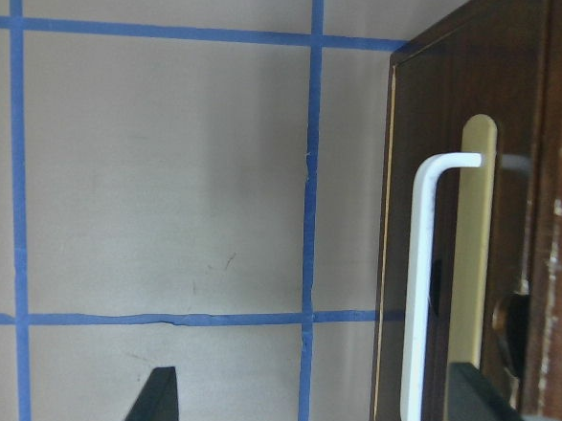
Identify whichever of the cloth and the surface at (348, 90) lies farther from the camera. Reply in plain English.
I can't spot any cloth.
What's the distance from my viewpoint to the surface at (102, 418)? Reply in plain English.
Roughly 409 mm.
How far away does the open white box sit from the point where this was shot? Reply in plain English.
No open white box in view, so I can't say.
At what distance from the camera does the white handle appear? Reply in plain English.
Somewhere near 270 mm.
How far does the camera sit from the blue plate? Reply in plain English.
This photo doesn't show any blue plate.
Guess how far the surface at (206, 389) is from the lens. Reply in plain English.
About 414 mm.
